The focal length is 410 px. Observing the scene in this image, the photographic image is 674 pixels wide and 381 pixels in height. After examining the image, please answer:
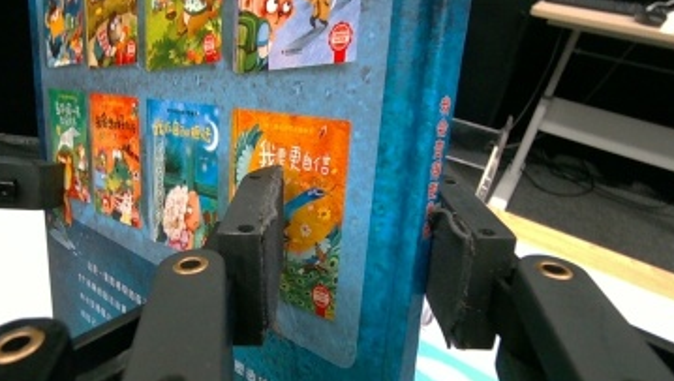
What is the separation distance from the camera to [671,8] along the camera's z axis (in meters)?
1.353

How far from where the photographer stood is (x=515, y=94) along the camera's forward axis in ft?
5.936

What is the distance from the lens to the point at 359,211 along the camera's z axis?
3.50 inches

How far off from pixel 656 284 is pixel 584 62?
1542 millimetres

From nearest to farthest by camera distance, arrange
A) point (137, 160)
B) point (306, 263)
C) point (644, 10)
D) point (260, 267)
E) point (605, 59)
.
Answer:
point (260, 267), point (306, 263), point (137, 160), point (644, 10), point (605, 59)

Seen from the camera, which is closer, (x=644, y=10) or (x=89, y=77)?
(x=89, y=77)

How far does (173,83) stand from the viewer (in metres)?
0.132

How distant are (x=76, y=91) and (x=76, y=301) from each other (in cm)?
11.2

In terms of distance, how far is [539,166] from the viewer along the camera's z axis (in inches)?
79.70

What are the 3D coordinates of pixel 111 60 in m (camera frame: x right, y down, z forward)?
(-0.092, -0.053, 0.161)

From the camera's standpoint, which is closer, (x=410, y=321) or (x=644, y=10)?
(x=410, y=321)

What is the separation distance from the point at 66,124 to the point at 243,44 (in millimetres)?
135

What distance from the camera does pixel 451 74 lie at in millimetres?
79

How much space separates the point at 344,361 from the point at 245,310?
1.29 inches

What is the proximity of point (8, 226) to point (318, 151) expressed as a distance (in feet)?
1.389

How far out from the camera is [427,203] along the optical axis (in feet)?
0.276

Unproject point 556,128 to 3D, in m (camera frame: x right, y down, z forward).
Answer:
(0.908, -0.257, 1.734)

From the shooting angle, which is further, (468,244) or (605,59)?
(605,59)

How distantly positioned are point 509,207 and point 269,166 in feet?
5.732

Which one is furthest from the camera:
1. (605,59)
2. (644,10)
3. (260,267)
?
(605,59)

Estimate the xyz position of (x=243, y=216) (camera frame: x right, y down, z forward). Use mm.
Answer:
(-18, 5, 78)

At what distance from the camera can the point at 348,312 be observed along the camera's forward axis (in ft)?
0.307

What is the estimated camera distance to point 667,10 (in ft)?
4.142
